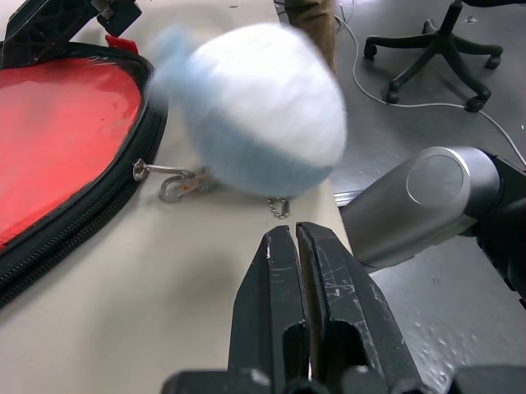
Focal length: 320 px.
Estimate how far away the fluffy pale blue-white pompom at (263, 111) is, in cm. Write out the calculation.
True size: about 6.7 cm
Opposite edges: (213, 39), (314, 185)
Size in the image = sqrt((314 - 213)^2 + (185 - 39)^2) = 178 px
Depth = focal length * true size / size in the image = 320 * 6.7 / 178 = 12.0 cm
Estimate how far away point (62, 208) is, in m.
0.142
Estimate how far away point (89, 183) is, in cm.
15.2
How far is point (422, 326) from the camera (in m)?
0.787
